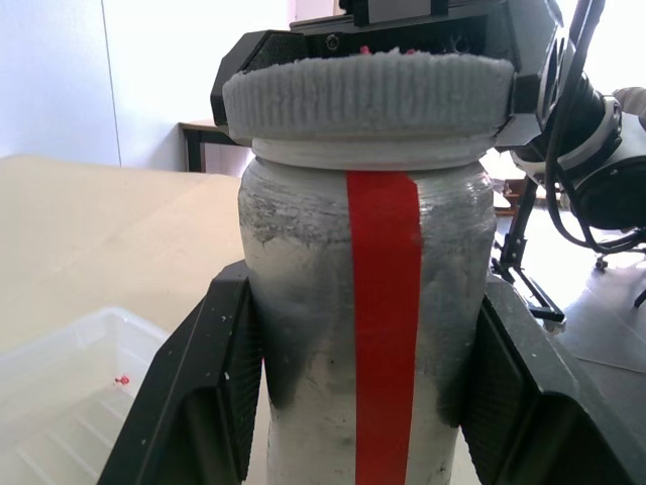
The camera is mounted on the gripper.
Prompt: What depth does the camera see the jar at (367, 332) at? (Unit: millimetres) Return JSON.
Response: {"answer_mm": 64}

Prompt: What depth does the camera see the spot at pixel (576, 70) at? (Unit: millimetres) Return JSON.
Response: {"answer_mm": 224}

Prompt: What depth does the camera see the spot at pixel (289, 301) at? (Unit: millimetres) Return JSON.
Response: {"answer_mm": 67}

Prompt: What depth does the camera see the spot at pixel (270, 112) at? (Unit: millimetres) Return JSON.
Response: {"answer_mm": 59}

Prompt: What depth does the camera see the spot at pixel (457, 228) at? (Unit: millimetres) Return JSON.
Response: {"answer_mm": 61}

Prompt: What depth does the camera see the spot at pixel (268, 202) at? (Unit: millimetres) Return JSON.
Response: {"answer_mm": 64}

